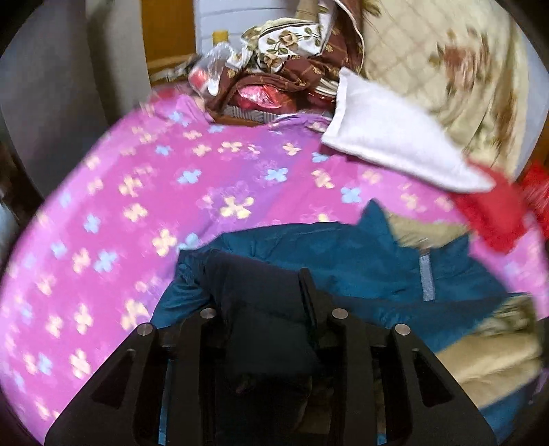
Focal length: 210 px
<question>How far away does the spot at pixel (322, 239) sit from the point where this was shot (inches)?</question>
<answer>9.3 inches.</answer>
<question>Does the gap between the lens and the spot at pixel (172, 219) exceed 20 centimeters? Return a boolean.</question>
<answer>True</answer>
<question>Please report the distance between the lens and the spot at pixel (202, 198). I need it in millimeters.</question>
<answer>313 millimeters.</answer>
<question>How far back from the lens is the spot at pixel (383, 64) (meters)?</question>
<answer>0.481 meters.</answer>
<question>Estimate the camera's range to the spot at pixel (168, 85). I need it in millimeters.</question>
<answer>549 millimeters.</answer>
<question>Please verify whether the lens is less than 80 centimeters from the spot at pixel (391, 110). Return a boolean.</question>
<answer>True</answer>
